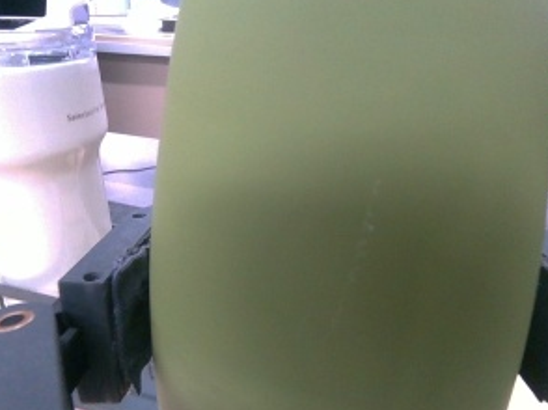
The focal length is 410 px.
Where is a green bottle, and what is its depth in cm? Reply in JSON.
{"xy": [355, 189], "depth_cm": 5.3}
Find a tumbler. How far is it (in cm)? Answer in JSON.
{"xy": [28, 150], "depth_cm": 21.7}
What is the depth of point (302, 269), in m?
0.056
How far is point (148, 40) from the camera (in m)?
1.558
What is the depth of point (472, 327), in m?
0.059
